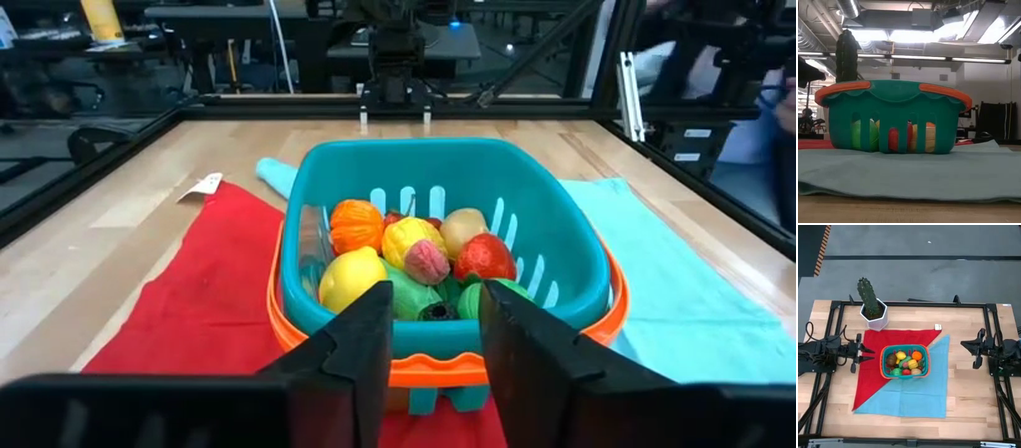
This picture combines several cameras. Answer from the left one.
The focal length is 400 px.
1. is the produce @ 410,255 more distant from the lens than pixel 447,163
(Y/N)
N.
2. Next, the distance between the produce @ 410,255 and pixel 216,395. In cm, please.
24.0 cm.
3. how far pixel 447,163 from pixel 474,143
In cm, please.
3.0 cm.
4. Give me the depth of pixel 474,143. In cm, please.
34.0 cm.
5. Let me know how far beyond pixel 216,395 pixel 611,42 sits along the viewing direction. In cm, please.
61.8 cm.
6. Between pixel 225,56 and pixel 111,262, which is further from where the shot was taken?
Pixel 225,56.
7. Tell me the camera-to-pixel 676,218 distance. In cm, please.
42.3 cm.
